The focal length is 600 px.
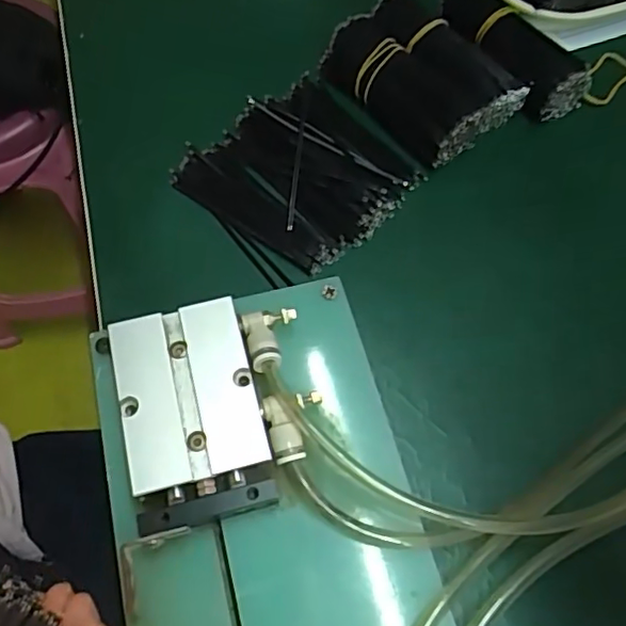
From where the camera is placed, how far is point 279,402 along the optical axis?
0.817ft

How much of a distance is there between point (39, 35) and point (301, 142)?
552mm

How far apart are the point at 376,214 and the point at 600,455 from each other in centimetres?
15.6

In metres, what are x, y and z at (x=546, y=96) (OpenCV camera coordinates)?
(0.134, -0.124, 0.343)

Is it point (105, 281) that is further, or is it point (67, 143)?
point (67, 143)

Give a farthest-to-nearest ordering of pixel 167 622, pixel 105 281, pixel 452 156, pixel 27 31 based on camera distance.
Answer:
pixel 27 31, pixel 452 156, pixel 105 281, pixel 167 622

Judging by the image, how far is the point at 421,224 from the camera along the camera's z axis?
1.074 feet

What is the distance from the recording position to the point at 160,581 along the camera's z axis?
0.767 ft

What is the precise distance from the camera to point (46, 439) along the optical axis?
1.691ft

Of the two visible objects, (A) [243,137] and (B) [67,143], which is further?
(B) [67,143]

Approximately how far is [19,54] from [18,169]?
0.132 m

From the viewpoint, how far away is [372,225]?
12.55 inches

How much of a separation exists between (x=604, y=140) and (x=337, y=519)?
0.281 meters

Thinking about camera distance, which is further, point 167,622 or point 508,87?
point 508,87

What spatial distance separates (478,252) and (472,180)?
4.5 centimetres

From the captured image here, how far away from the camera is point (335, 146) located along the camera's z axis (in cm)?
33.6

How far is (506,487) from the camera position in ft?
0.856

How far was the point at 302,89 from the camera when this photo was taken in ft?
1.175

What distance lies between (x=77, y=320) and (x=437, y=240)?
2.875 ft

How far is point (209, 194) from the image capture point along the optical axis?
32.7 centimetres

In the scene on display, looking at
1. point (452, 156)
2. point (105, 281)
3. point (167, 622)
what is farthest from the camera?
point (452, 156)

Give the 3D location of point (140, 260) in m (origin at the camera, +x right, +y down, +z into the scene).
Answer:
(-0.091, -0.028, 0.313)

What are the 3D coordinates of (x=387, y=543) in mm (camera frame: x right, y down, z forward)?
(29, 90, 238)
